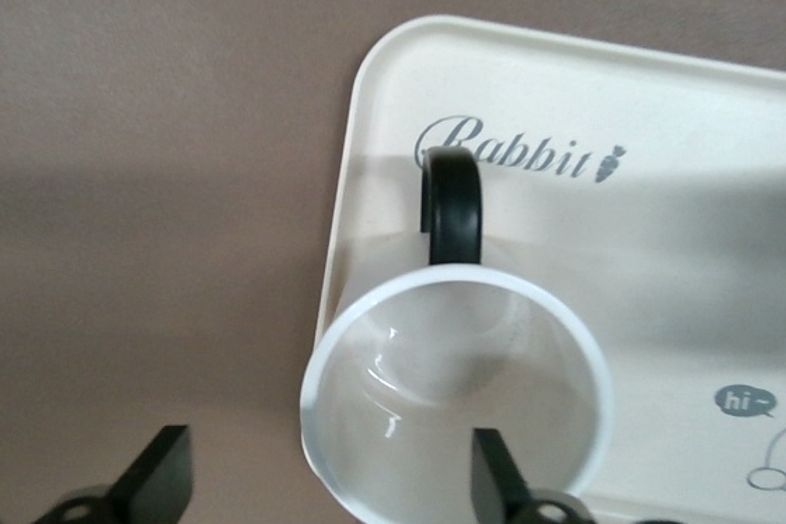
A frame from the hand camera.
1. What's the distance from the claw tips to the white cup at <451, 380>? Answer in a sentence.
Measured at the fingertips, my distance to the white cup at <451, 380> is 9.7 cm.
